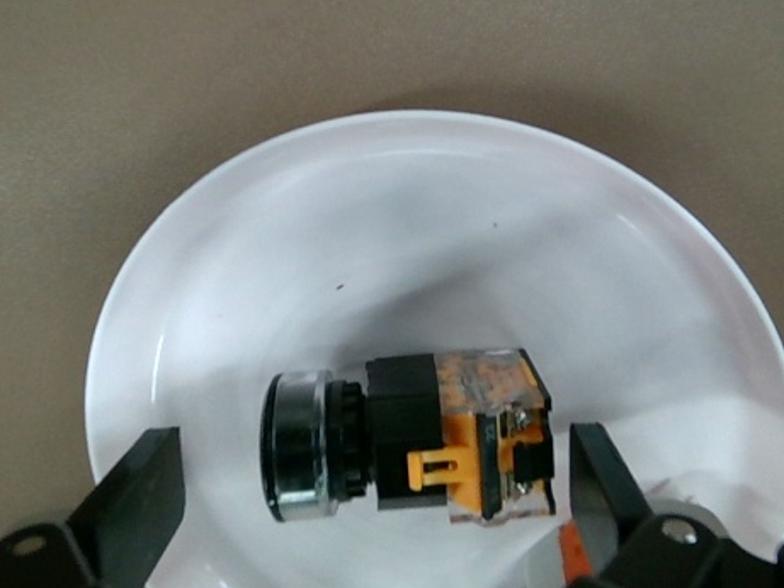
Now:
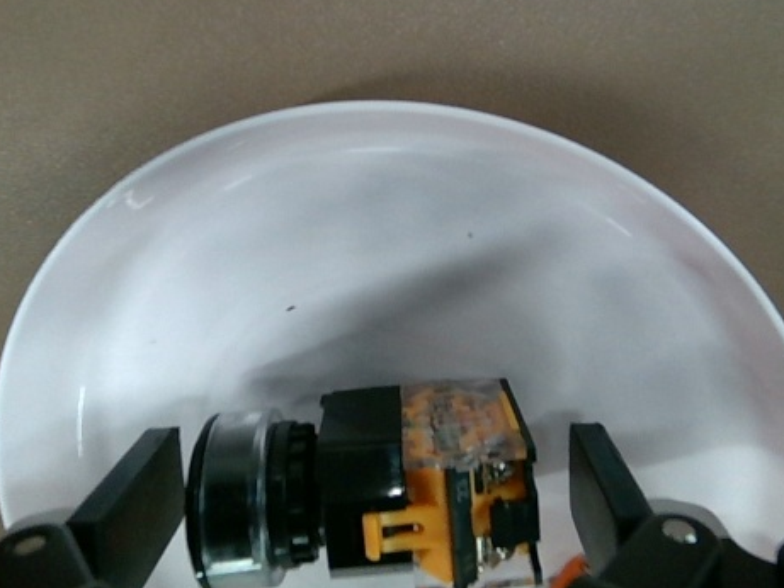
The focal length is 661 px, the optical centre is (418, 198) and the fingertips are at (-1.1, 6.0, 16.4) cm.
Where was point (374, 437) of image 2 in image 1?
[415, 392]
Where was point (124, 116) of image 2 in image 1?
[201, 121]
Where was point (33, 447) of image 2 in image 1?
[115, 406]
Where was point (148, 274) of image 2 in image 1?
[217, 258]
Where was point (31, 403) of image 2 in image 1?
[117, 366]
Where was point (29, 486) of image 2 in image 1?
[111, 438]
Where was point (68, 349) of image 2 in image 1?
[149, 320]
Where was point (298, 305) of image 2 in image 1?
[346, 284]
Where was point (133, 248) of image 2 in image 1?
[205, 236]
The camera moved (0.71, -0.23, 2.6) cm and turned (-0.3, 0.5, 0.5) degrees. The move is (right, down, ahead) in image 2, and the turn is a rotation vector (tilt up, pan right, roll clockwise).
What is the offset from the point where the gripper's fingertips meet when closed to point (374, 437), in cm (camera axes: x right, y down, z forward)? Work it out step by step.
Same point in image 1: (415, 392)
Lens distortion: small
With the camera's turn undone = (415, 392) rotated by (0.3, -0.5, -0.5) degrees = (411, 388)
Disparity in y = 388 − 437 = -49 px
Pixels from centre = 388 − 198 = 190 px
Depth = (focal length × move down − pixels from centre × move ahead) ÷ disparity = (661 × (-0.23) − 190 × 2.6) ÷ (-49) = (-152.03 − 494) ÷ (-49) = -646.03 ÷ (-49) = 13.2 cm
Right of the camera = (x − centre x) × depth ÷ focal length = (374 − 418) × 13.2 ÷ 661 = -0.9 cm
Down from the camera = (y − centre y) × depth ÷ focal length = (437 − 198) × 13.2 ÷ 661 = 4.8 cm
From the fingertips = (right, down, depth) − fingertips = (-0.9, 4.8, 13.2) − (-1.1, 6.0, 16.4) = (0.2, -1.2, -3.2) cm
Is that point where the fingertips would close? maybe
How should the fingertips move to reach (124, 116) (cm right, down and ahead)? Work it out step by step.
Same point in image 1: (201, 121)
Lens distortion: small
With the camera's turn undone = (201, 121) rotated by (0.3, -0.5, -0.5) degrees = (194, 119)
Disparity in x = 194 − 124 = 70 px
Pixels from centre = 194 − 418 = -224 px
Depth = (focal length × move right − pixels from centre × move ahead) ÷ disparity = (661 × 0.71 − (-224) × 2.6) ÷ 70 = (469.31 − (-582.4)) ÷ 70 = 1051.71 ÷ 70 = 15.0 cm
Right of the camera = (x − centre x) × depth ÷ focal length = (124 − 418) × 15.0 ÷ 661 = -6.7 cm
Down from the camera = (y − centre y) × depth ÷ focal length = (116 − 198) × 15.0 ÷ 661 = -1.9 cm
From the fingertips = (right, down, depth) − fingertips = (-6.7, -1.9, 15.0) − (-1.1, 6.0, 16.4) = (-5.6, -7.9, -1.4) cm
Is that point where the fingertips would close? no
